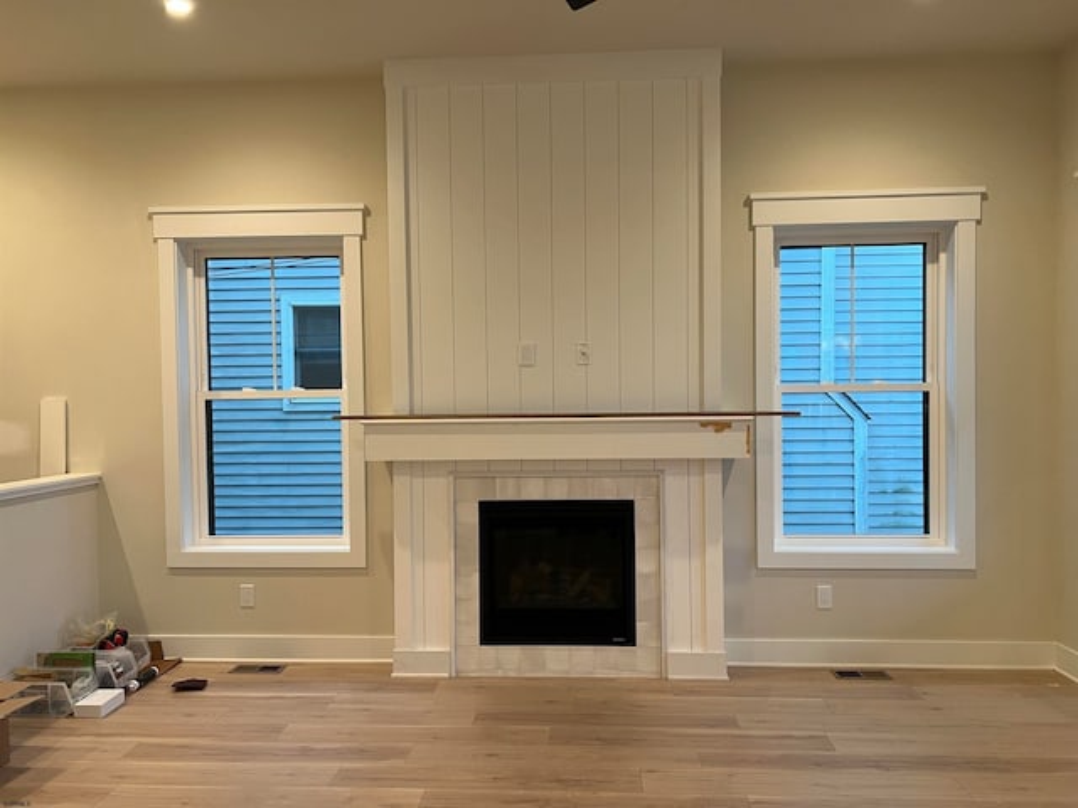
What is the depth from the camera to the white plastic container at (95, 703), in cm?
300.0
